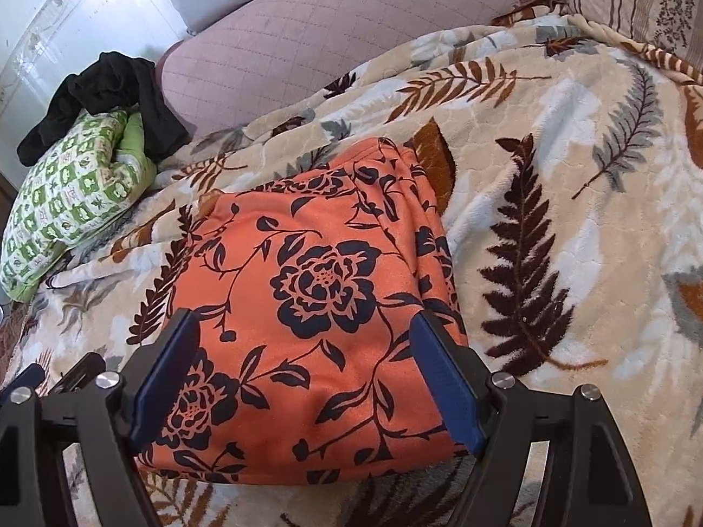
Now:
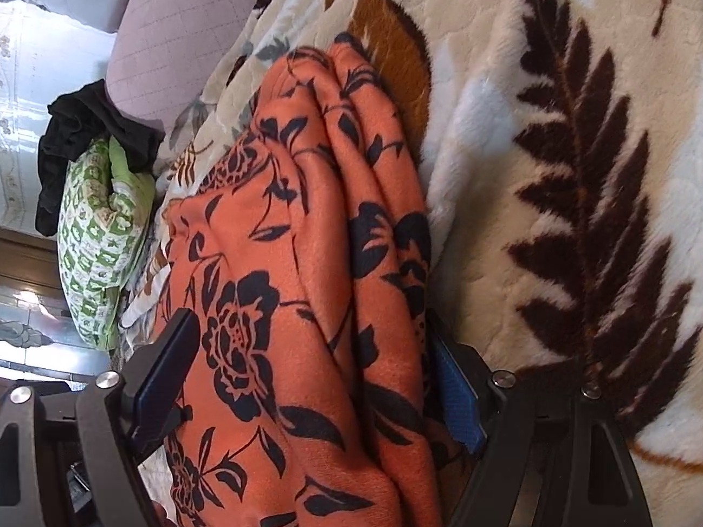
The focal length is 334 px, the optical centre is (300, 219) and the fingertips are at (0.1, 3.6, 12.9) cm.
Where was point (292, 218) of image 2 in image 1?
[381, 222]
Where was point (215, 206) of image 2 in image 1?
[307, 201]
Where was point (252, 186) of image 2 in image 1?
[343, 199]
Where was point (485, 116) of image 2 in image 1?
[481, 211]
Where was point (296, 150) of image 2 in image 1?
[390, 190]
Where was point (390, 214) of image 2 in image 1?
[433, 235]
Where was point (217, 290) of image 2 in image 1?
[300, 250]
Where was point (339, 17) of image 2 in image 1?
[406, 131]
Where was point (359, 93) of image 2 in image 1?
[418, 178]
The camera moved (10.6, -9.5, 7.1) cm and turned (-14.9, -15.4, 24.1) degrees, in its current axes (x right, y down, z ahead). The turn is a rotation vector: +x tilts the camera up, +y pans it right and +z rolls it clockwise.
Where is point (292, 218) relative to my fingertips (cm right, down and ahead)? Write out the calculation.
Same point in image 1: (381, 222)
Lens distortion: small
Corrected for the turn = (381, 222) rotated by (14.9, 15.4, -24.1) degrees = (463, 70)
Shift in x = 463 - 292 = 171 px
Pixels from centre = 463 - 300 = 163 px
Depth = (focal length · move right - pixels from centre · move ahead) / shift = (334 · 10.6 - 163 · 7.1) / 171 = (3540.4 - 1157.3) / 171 = 2383.1 / 171 = 13.9 cm
Right of the camera = (x - centre x) · depth / focal length = (292 - 300) · 13.9 / 334 = -0.3 cm
Down from the camera = (y - centre y) · depth / focal length = (218 - 219) · 13.9 / 334 = 0.0 cm
Offset = (right, down, depth) - fingertips = (-0.3, 0.0, 13.9) - (0.1, 3.6, 12.9) = (-0.4, -3.6, 1.0) cm
Between the fingers? no
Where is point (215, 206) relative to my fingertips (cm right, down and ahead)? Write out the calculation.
Same point in image 1: (307, 201)
Lens distortion: small
Corrected for the turn = (307, 201) rotated by (14.9, 15.4, -24.1) degrees = (372, 89)
Shift in x = 372 - 215 = 157 px
Pixels from centre = 372 - 300 = 72 px
Depth = (focal length · move right - pixels from centre · move ahead) / shift = (334 · 10.6 - 72 · 7.1) / 157 = (3540.4 - 511.2) / 157 = 3029.2 / 157 = 19.3 cm
Right of the camera = (x - centre x) · depth / focal length = (215 - 300) · 19.3 / 334 = -4.9 cm
Down from the camera = (y - centre y) · depth / focal length = (206 - 219) · 19.3 / 334 = -0.8 cm
Offset = (right, down, depth) - fingertips = (-4.9, -0.8, 19.3) - (0.1, 3.6, 12.9) = (-5.0, -4.4, 6.4) cm
Between the fingers? no
